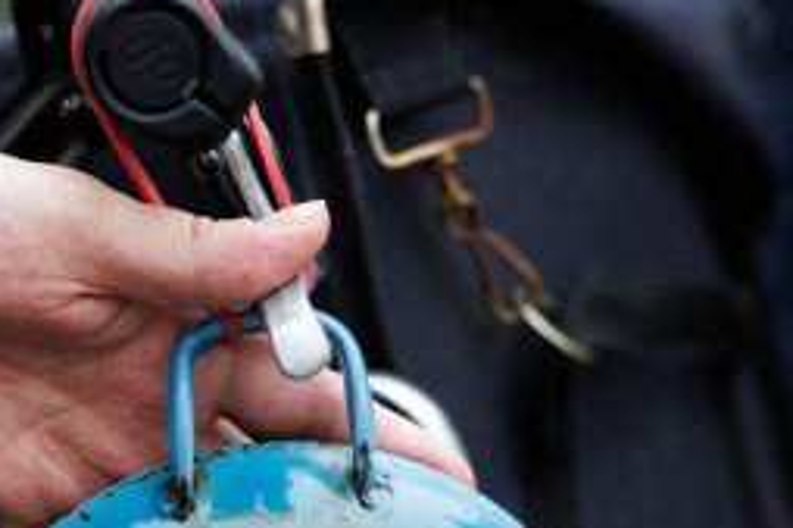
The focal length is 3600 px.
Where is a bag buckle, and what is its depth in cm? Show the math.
Position in the image: (476, 226)
Endpoints: (373, 107), (585, 363)
Size in pixels = √((585 − 373)² + (363 − 107)²) = 332 px
Actual size ≈ 9.4 cm
Distance = focal length × actual size ÷ size in pixels = 3600 × 9.4 ÷ 332 = 101.9 cm
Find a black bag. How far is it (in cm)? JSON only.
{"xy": [538, 438], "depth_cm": 105.3}
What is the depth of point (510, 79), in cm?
105.5
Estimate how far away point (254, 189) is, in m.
0.88
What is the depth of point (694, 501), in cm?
115.6
